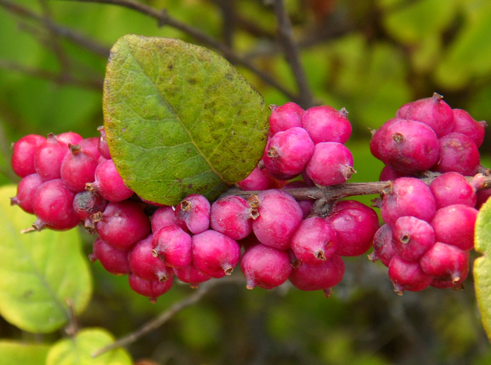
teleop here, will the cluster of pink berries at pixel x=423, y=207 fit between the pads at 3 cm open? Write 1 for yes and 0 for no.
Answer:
1
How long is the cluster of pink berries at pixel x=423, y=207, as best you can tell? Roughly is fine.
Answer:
2 cm.
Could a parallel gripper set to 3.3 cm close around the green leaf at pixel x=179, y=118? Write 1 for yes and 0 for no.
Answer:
1
